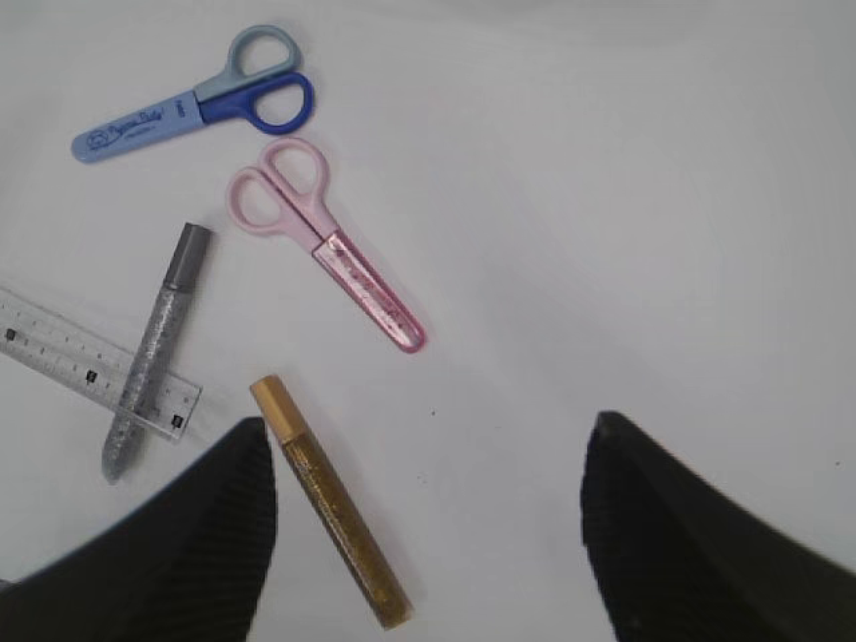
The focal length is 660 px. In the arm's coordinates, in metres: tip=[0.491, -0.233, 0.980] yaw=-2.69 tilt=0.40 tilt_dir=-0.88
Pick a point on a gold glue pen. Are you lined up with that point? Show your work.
Gold glue pen: at (337, 511)
Going straight down, the gripper lands at: (458, 332)
Offset right in the image: about -0.056 m
Offset up in the image: about -0.081 m
Image right, in the arm's axes = (cos(yaw), sin(yaw)) = (cos(-2.69), sin(-2.69)) = (-0.900, -0.436)
Image up, in the arm's axes = (-sin(yaw), cos(yaw)) = (0.436, -0.900)
Move = offset right * image right + offset up * image up = -0.056 * (-0.900, -0.436) + (-0.081) * (0.436, -0.900) = (0.015, 0.097) m
Target = tip + move = (0.491, -0.233) + (0.015, 0.097) = (0.506, -0.136) m
Distance to move = sqrt(0.015^2 + 0.097^2) = 0.098 m
Lined up (within 0.02 m)? 0.098 >= 0.02, so no
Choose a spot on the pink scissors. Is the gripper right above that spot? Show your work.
Pink scissors: at (304, 220)
Going straight down, the gripper lands at: (458, 332)
Offset right in the image: about -0.074 m
Offset up in the image: about 0.055 m
Image right, in the arm's axes = (cos(yaw), sin(yaw)) = (cos(-2.69), sin(-2.69)) = (-0.900, -0.436)
Image up, in the arm's axes = (-sin(yaw), cos(yaw)) = (0.436, -0.900)
Move = offset right * image right + offset up * image up = -0.074 * (-0.900, -0.436) + 0.055 * (0.436, -0.900) = (0.091, -0.017) m
Target = tip + move = (0.491, -0.233) + (0.091, -0.017) = (0.582, -0.250) m
Distance to move = sqrt(0.091^2 + (-0.017)^2) = 0.093 m
Lined up (within 0.02 m)? 0.093 >= 0.02, so no
